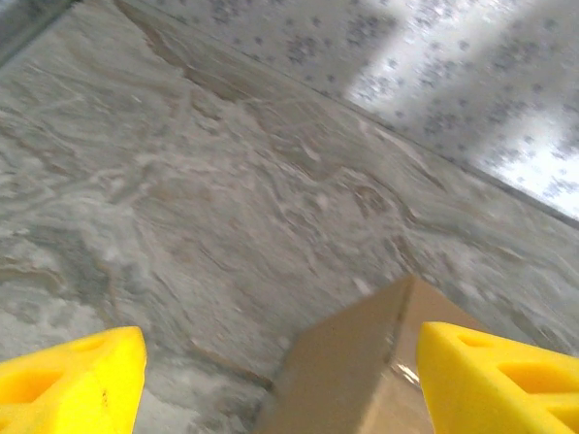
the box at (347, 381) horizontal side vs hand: Right
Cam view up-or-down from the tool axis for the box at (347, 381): Down
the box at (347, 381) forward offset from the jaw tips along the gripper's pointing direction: 83 millimetres
